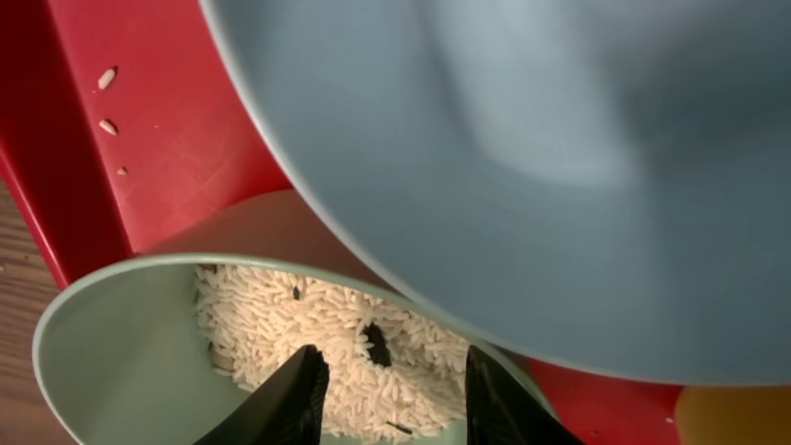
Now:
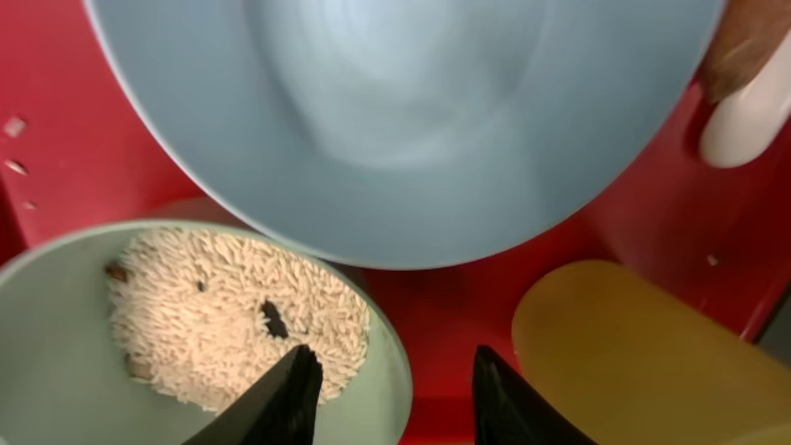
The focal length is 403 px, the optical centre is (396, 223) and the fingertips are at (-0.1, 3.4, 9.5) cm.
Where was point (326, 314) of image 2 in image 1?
[442, 349]
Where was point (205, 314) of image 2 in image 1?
[298, 323]
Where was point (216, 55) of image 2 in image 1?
out of view
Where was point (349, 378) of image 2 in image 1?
[452, 420]
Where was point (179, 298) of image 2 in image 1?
[271, 300]
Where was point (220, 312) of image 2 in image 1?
[316, 324]
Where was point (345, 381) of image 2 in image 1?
[447, 422]
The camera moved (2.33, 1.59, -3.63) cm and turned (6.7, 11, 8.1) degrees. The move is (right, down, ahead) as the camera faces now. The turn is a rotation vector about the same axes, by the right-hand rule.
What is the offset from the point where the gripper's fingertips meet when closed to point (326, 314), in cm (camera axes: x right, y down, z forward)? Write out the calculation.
Match in image 1: (442, 349)
Lens distortion: small
Without the rotation = (442, 349) rotated by (-6.7, -11, -8.1) degrees = (386, 399)
Shift in y = 399 - 314 = 85 px
Pixels from centre = 399 - 223 = 176 px
Depth = (focal length * move down - pixels from centre * move ahead) / shift = (403 * 1.59 - 176 * (-3.63)) / 85 = (640.77 - (-638.88)) / 85 = 1279.65 / 85 = 15.1 cm
Right of the camera = (x - centre x) * depth / focal length = (326 - 396) * 15.1 / 403 = -2.6 cm
Down from the camera = (y - centre y) * depth / focal length = (314 - 223) * 15.1 / 403 = 3.4 cm
Offset = (right, down, depth) - fingertips = (-2.6, 3.4, 15.1) - (-0.1, 3.4, 9.5) = (-2.5, 0.0, 5.6) cm
Between the fingers? no
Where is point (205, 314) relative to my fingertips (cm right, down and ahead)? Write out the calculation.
Match in image 1: (298, 323)
Lens distortion: small
Without the rotation = (298, 323) rotated by (-6.7, -11, -8.1) degrees = (226, 404)
Shift in y = 404 - 314 = 90 px
Pixels from centre = 404 - 223 = 181 px
Depth = (focal length * move down - pixels from centre * move ahead) / shift = (403 * 1.59 - 181 * (-3.63)) / 90 = (640.77 - (-657.03)) / 90 = 1297.8 / 90 = 14.4 cm
Right of the camera = (x - centre x) * depth / focal length = (205 - 396) * 14.4 / 403 = -6.8 cm
Down from the camera = (y - centre y) * depth / focal length = (314 - 223) * 14.4 / 403 = 3.3 cm
Offset = (right, down, depth) - fingertips = (-6.8, 3.3, 14.4) - (-0.1, 3.4, 9.5) = (-6.7, -0.1, 4.9) cm
Between the fingers? no
